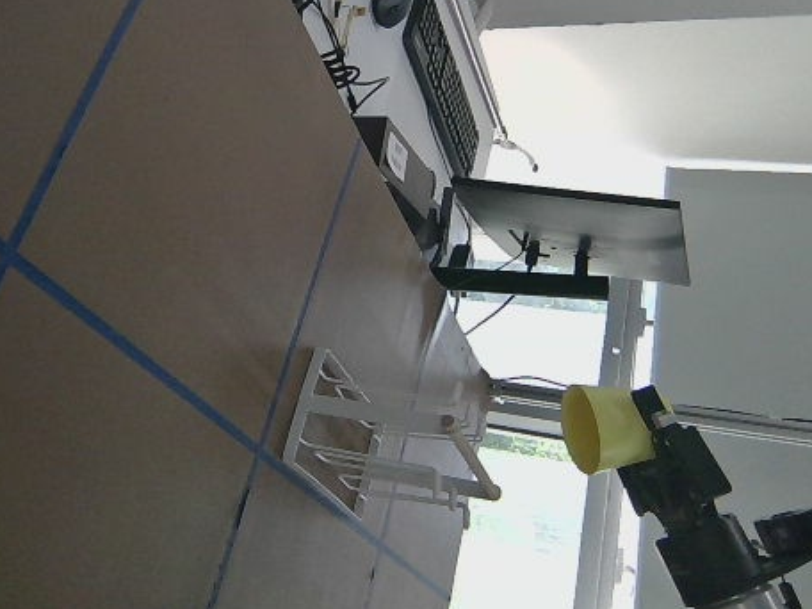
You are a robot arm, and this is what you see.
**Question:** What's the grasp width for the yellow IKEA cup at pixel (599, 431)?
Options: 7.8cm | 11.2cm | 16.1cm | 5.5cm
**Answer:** 7.8cm

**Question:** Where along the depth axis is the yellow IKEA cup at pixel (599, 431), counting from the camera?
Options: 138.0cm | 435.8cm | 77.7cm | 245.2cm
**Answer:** 77.7cm

